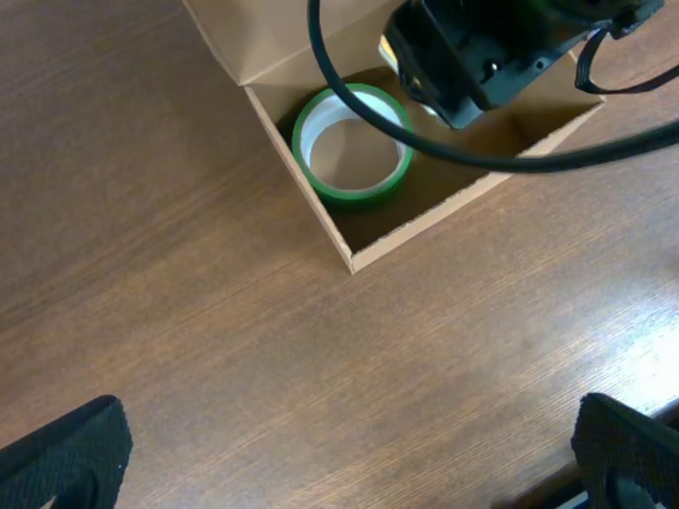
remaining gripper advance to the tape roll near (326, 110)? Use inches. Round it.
12

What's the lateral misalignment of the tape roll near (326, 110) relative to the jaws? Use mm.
25 to the left

